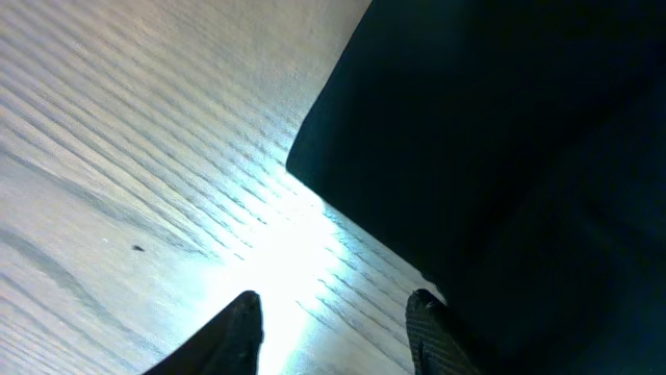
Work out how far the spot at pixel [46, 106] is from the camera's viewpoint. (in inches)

About 5.6 inches.

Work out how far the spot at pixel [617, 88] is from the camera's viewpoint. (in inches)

About 4.3 inches.

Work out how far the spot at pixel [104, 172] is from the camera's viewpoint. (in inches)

About 5.8 inches.

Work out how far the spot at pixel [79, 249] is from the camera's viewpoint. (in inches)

About 6.3 inches.

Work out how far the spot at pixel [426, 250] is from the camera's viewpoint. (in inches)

About 5.1 inches.

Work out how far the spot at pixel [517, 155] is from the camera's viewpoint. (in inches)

About 4.7 inches.

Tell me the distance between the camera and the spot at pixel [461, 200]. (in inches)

About 4.9 inches.

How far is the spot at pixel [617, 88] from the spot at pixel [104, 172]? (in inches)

About 7.8 inches.

